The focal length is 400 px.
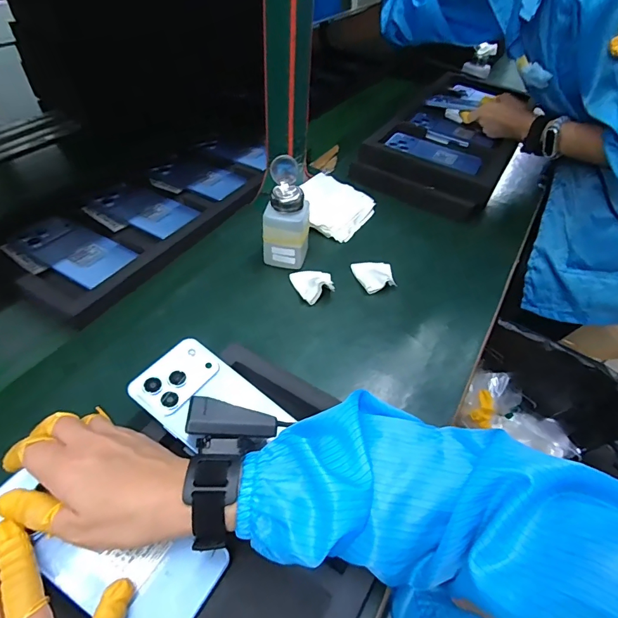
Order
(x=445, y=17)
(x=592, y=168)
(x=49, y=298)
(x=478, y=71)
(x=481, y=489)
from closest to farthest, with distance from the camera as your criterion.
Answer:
1. (x=481, y=489)
2. (x=49, y=298)
3. (x=592, y=168)
4. (x=445, y=17)
5. (x=478, y=71)

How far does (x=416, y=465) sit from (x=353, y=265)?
12.30 inches

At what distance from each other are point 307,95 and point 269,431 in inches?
17.46

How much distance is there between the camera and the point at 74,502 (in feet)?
0.854

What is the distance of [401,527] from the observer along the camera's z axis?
0.264 meters

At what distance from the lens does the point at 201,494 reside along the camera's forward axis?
0.882 feet

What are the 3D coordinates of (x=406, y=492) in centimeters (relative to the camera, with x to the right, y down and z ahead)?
(6.6, 12.4, 26.7)

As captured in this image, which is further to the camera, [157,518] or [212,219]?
[212,219]

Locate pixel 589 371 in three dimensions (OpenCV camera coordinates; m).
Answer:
(0.463, 0.103, 0.640)

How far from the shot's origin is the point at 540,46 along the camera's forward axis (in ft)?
1.811

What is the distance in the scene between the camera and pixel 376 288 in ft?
1.682

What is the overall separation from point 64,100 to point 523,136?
82.4 centimetres

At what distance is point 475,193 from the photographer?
23.61 inches

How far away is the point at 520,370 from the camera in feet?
2.353

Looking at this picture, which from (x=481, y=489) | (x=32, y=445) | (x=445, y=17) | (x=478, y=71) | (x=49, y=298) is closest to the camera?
(x=481, y=489)

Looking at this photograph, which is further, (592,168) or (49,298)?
(592,168)

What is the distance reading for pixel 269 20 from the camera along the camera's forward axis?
47.7cm

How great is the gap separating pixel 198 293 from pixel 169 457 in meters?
0.233

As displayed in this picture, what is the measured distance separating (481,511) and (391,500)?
5.9 cm

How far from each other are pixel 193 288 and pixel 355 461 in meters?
0.307

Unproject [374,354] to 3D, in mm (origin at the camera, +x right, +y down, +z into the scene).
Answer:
(75, 52, 449)

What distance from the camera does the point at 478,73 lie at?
36.14 inches

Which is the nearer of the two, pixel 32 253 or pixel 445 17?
pixel 32 253
